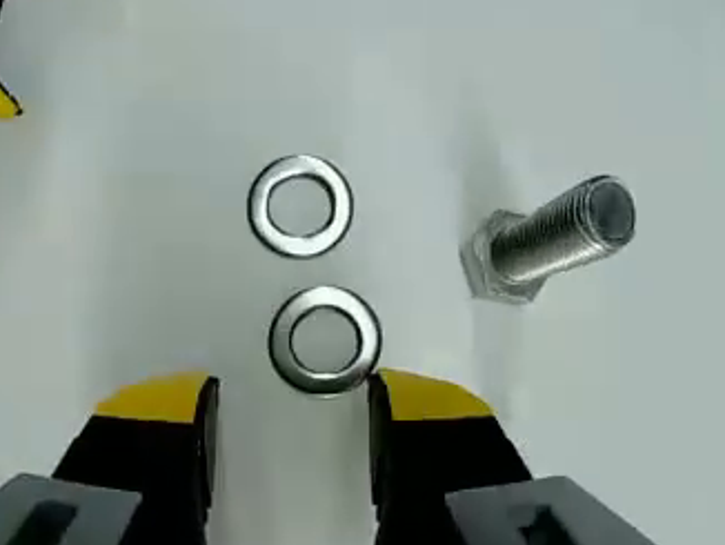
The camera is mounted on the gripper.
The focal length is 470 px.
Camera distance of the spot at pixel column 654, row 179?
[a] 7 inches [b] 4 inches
[a] 7 inches
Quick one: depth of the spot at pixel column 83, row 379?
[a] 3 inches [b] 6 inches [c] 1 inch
[b] 6 inches
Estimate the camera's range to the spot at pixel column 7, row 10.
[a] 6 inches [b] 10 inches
[a] 6 inches
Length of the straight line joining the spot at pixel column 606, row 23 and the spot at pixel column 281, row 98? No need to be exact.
7 inches
